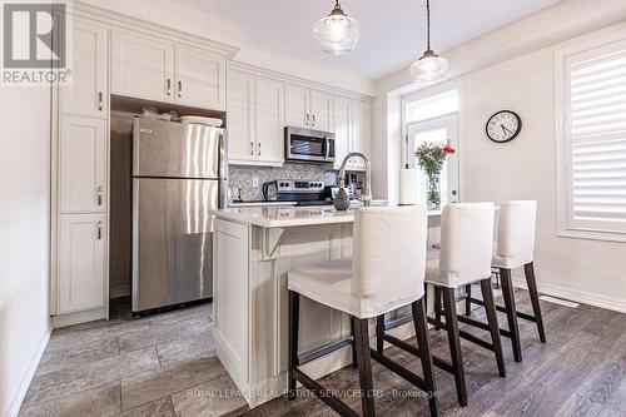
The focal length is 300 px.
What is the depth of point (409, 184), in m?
1.96
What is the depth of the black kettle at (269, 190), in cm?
393.8
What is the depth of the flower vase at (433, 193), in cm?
221.9
